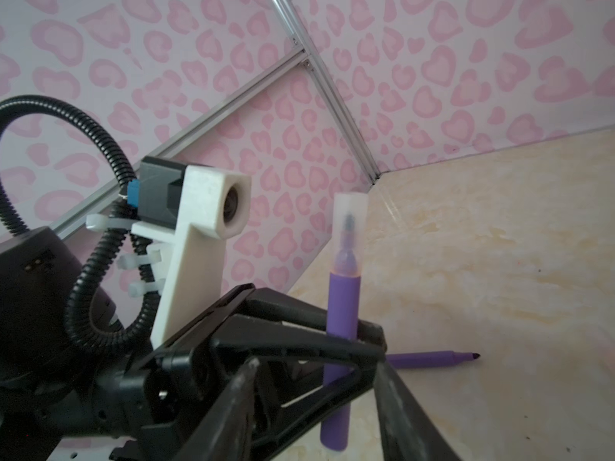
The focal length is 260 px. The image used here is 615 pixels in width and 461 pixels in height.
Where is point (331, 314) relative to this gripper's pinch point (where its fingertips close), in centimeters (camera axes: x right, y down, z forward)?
(1.1, -1.2, 3.2)

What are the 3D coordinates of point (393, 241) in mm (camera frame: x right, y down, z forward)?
(174, 22, 522)

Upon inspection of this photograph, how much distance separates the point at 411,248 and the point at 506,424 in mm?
278

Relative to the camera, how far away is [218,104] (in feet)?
1.917

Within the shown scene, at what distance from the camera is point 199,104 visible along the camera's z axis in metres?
0.599

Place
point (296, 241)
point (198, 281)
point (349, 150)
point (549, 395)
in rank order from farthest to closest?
1. point (349, 150)
2. point (296, 241)
3. point (549, 395)
4. point (198, 281)

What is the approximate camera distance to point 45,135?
0.474 meters

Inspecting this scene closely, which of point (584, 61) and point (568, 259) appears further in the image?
point (584, 61)

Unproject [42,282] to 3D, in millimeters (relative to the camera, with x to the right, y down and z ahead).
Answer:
(-136, 25, 135)

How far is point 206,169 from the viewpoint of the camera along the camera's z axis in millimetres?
120

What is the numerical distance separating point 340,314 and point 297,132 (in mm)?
675

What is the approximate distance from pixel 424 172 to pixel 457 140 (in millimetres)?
97

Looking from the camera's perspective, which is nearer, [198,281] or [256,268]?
[198,281]

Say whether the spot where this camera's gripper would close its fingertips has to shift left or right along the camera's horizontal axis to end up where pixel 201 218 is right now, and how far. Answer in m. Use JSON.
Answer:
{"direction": "left", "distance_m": 0.050}

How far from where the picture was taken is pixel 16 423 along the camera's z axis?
5.93 inches

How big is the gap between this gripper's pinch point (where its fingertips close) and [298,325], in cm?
5.2

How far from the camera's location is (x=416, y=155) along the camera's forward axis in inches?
27.96

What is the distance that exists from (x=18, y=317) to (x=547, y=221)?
0.518 metres

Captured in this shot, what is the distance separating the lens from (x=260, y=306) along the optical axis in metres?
0.151

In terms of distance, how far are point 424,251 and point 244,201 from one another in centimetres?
38.8

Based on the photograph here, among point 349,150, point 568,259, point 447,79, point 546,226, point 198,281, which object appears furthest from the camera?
point 349,150

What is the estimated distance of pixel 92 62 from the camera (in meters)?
0.503

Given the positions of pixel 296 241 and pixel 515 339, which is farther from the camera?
pixel 296 241

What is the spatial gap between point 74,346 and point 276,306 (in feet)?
0.353

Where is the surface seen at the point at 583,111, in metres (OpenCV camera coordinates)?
(0.471, -0.190, 0.431)

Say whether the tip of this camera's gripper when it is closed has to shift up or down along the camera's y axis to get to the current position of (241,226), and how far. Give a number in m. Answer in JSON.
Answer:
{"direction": "up", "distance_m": 0.053}

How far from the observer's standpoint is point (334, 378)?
128 mm
